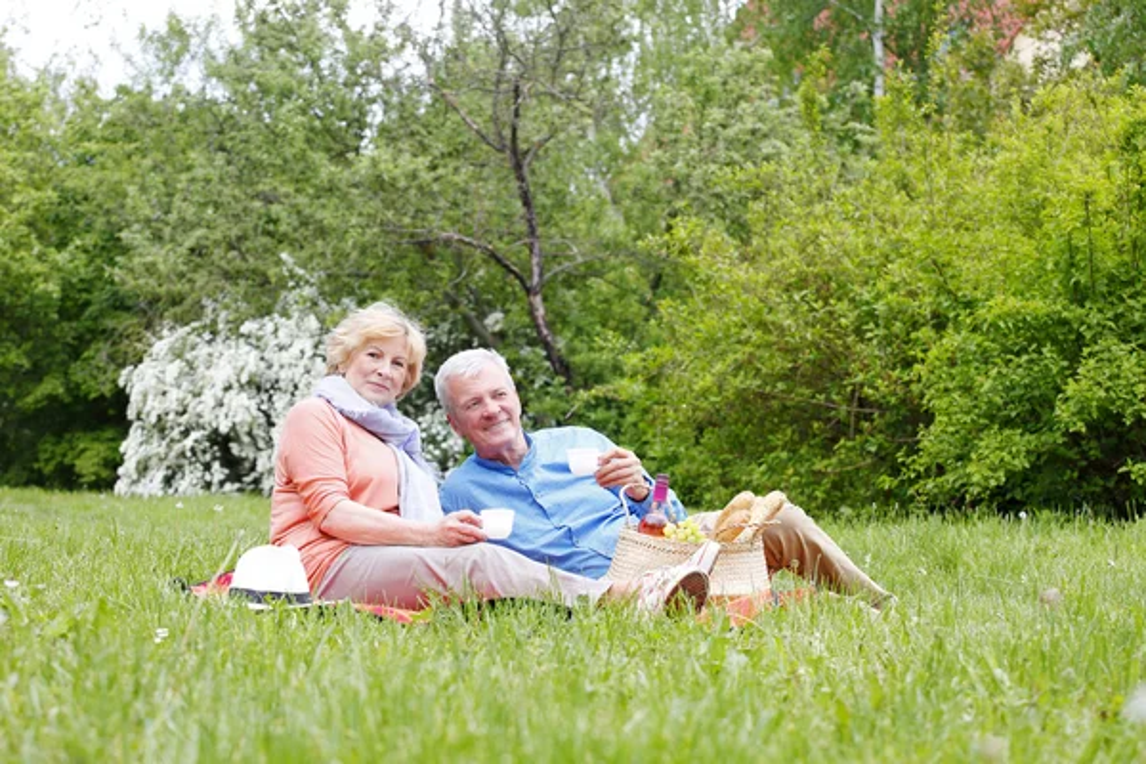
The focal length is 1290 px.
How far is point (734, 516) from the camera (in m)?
4.512
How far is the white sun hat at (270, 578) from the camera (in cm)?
421.5
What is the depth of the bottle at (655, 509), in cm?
454.7
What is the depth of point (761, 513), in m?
4.445
